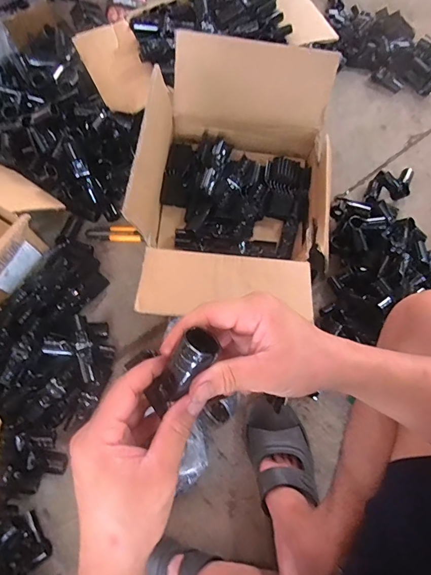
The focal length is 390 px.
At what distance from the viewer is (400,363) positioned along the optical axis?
0.34m

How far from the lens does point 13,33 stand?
1.03 m

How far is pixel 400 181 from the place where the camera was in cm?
88.7

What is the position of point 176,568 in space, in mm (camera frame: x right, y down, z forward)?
(-61, 439, 614)

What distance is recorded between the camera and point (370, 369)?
32.0 cm

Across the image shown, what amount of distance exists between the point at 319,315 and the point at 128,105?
608mm

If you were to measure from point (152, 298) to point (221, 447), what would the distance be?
305 millimetres

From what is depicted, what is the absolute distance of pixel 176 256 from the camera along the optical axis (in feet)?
2.35

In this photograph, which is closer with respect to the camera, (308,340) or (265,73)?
(308,340)

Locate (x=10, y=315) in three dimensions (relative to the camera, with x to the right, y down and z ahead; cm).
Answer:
(-38.2, 5.2, 73.3)

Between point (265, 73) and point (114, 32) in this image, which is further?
point (114, 32)

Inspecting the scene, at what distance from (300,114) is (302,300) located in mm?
382

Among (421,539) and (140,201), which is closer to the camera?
(421,539)

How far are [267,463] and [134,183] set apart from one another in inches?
20.22

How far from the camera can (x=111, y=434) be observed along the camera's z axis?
0.921 ft

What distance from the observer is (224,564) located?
0.60 m

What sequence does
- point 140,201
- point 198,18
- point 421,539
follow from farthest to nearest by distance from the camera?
point 198,18
point 140,201
point 421,539

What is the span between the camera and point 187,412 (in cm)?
30.0

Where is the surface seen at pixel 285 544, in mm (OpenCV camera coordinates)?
(102, 376, 574)

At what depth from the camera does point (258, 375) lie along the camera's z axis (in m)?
0.30

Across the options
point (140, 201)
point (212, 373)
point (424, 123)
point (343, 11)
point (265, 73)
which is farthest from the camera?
point (343, 11)

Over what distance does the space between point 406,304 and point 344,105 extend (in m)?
0.73

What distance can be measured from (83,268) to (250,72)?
1.628 feet
